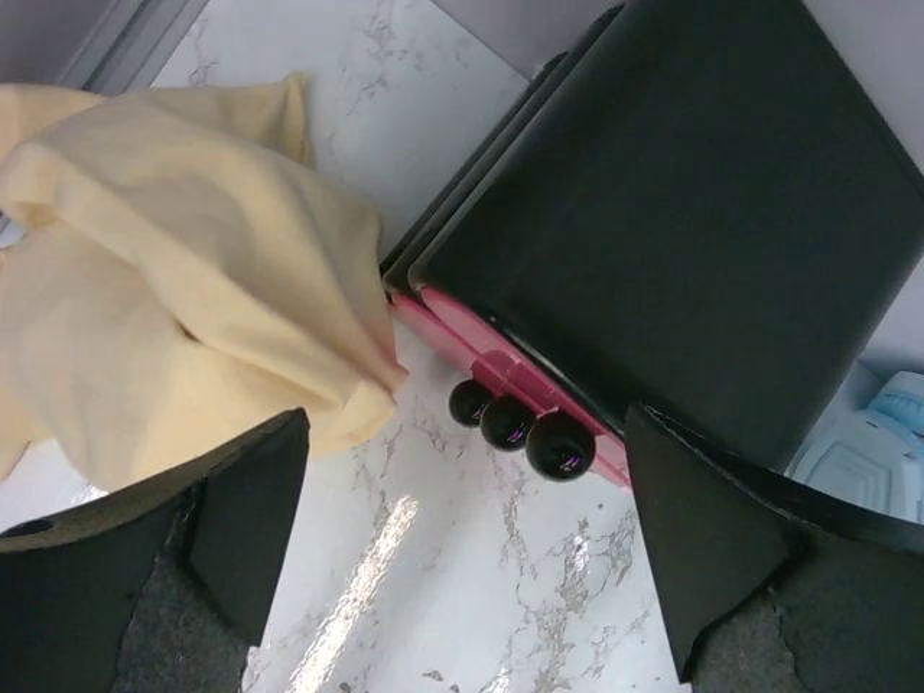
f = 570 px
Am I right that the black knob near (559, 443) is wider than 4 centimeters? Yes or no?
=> no
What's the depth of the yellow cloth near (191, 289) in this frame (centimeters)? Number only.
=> 21.1
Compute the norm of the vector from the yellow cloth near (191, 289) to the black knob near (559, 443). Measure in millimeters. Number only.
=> 158
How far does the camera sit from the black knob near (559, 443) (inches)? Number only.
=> 9.4
